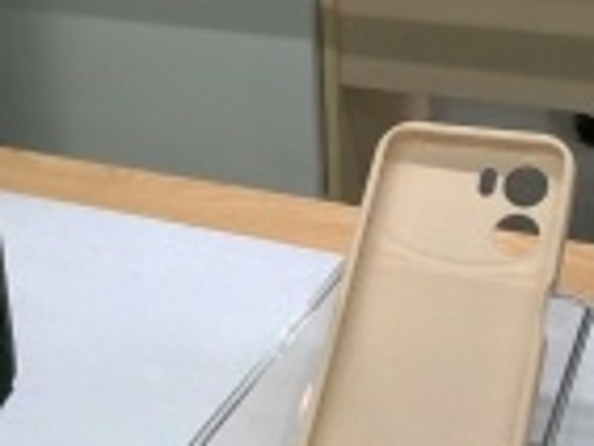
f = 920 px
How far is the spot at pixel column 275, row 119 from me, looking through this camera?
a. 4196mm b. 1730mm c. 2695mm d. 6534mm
b
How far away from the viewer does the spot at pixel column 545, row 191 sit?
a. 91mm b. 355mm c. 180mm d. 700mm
b
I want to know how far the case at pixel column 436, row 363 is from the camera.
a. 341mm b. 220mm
a
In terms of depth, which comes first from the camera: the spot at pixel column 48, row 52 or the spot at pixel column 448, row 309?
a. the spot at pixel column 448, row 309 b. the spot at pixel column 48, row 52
a
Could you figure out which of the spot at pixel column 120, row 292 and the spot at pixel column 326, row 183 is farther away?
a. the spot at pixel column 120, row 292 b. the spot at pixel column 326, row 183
b
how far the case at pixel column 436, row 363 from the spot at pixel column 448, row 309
22mm
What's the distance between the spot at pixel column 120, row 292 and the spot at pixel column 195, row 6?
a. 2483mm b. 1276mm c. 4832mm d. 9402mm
b
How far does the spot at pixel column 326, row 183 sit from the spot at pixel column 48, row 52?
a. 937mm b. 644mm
b
